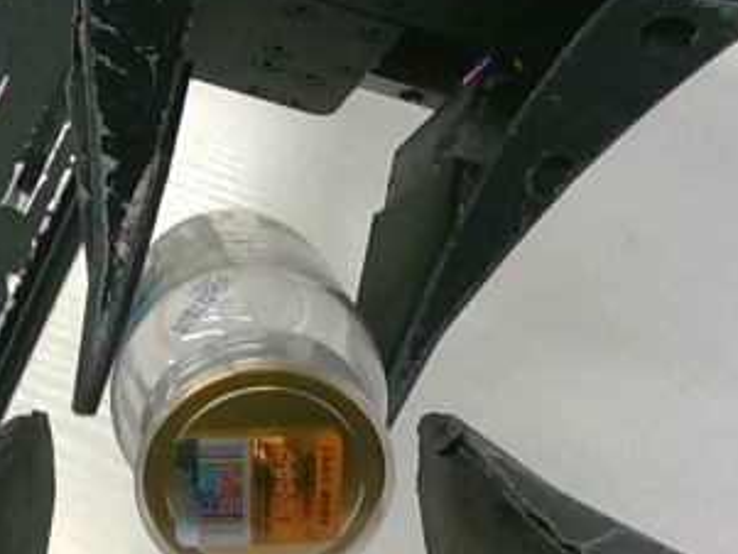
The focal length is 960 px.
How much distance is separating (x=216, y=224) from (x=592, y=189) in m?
0.210

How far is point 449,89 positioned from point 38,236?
0.199 meters

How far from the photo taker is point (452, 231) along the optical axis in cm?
17.3

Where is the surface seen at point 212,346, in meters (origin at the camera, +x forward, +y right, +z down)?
(0.144, -0.024, 0.011)

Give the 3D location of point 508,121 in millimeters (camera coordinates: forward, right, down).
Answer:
(163, 23, -25)

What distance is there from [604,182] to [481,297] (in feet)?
0.218

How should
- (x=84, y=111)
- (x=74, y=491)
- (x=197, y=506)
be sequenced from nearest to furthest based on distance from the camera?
(x=197, y=506) → (x=84, y=111) → (x=74, y=491)

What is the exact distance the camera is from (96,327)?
0.174 m

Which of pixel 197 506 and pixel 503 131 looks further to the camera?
pixel 503 131

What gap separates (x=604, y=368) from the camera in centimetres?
36.2

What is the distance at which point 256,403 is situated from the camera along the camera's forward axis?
13.6 centimetres

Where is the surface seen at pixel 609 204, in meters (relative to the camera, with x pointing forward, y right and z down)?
(0.377, 0.089, -0.027)

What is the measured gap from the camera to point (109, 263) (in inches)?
6.59

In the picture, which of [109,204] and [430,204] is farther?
[430,204]

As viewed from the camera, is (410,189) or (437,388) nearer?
(410,189)

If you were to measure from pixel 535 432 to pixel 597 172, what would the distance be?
0.103 metres

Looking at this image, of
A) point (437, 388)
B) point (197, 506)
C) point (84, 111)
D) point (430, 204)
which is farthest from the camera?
point (437, 388)

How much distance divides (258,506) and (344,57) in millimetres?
94

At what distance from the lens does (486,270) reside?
0.179 meters

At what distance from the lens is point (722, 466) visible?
35.9cm

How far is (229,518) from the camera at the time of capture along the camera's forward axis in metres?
0.139

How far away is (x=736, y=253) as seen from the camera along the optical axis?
379 millimetres

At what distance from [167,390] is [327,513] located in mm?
30
